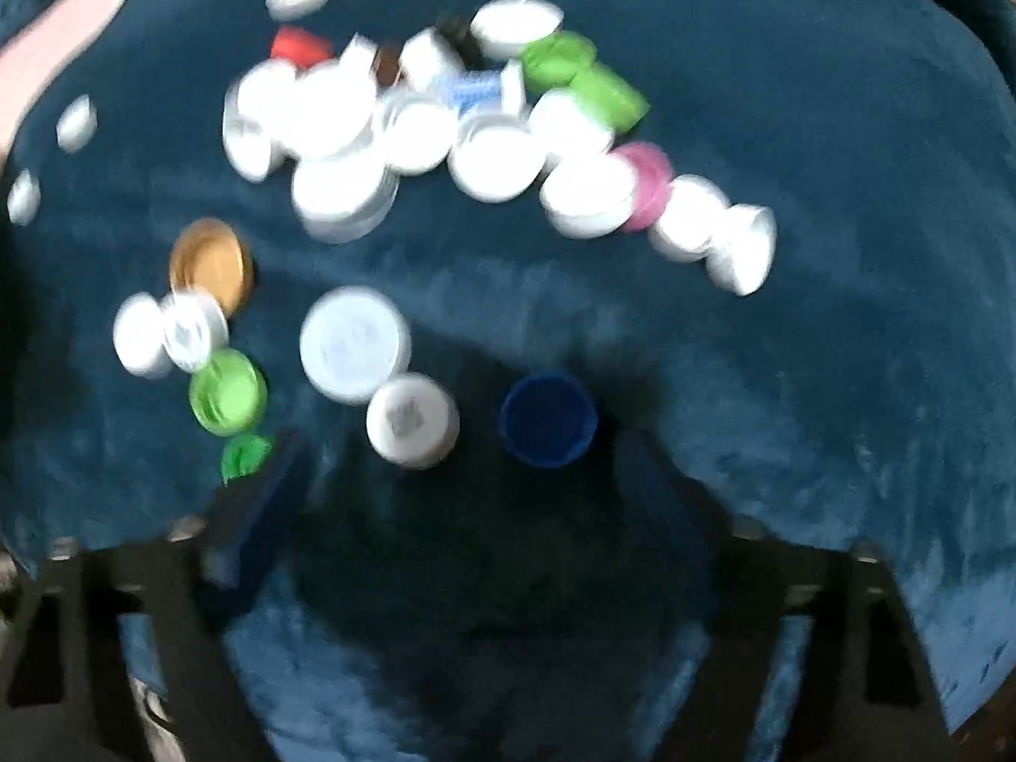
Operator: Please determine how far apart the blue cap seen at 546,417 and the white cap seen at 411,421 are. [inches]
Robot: 1.7
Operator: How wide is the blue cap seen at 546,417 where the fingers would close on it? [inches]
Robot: 1.2
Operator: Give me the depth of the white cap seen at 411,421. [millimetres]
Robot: 145
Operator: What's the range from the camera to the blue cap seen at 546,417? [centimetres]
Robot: 13.8
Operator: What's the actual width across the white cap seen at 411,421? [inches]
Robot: 1.2
